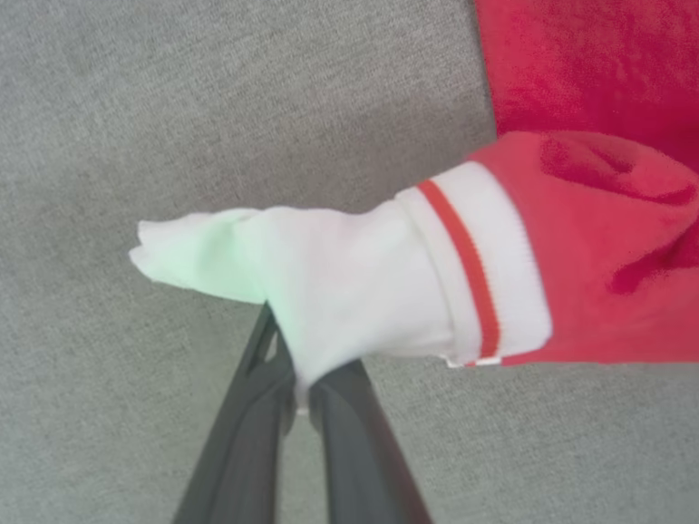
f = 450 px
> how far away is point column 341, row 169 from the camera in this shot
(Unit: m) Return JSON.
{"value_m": 0.166}
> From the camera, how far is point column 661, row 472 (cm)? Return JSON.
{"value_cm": 19.3}
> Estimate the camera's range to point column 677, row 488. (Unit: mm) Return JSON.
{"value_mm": 195}
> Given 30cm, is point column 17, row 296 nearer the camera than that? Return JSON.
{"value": true}
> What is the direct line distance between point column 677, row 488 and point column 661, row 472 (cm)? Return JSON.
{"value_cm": 1.2}
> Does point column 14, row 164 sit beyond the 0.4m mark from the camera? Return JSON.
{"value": false}
